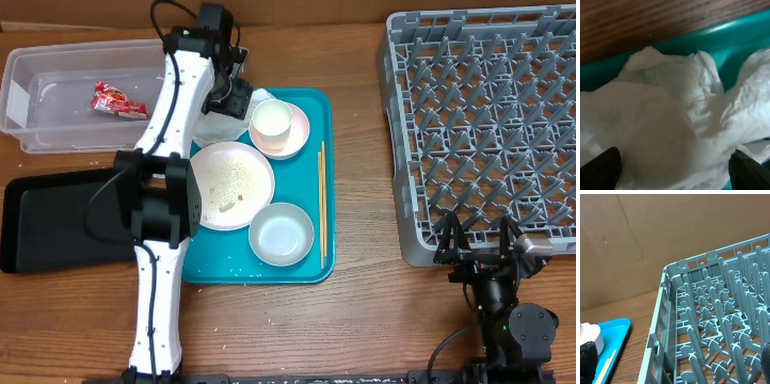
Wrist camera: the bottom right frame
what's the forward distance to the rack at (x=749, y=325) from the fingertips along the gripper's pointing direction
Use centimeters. 18.5 centimeters
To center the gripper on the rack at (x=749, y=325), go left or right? Right
